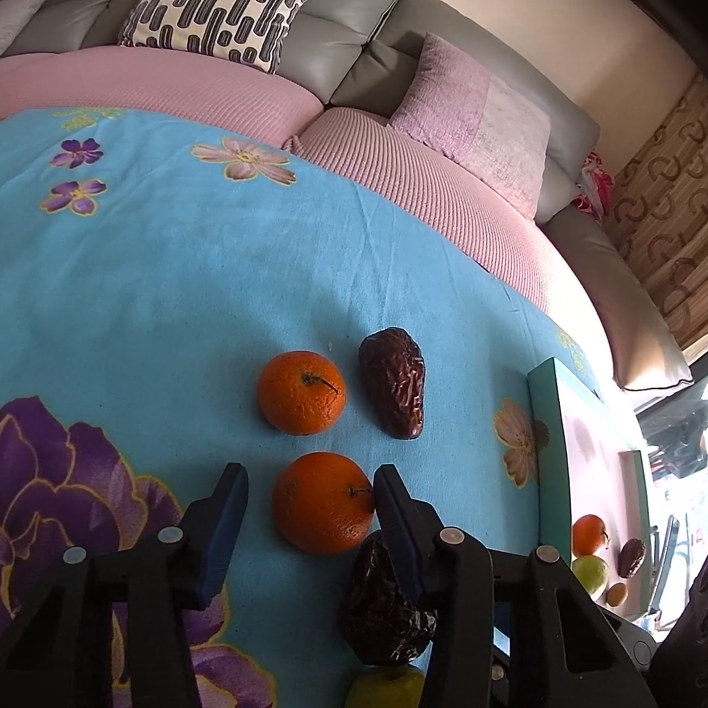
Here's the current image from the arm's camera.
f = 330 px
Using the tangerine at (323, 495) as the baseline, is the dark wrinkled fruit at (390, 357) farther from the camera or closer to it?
farther

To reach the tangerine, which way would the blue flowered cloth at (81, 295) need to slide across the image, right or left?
right

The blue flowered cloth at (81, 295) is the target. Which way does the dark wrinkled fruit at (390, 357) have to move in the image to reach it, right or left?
left

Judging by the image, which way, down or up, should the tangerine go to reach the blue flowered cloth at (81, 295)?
up

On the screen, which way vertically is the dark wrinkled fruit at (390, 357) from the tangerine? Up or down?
up

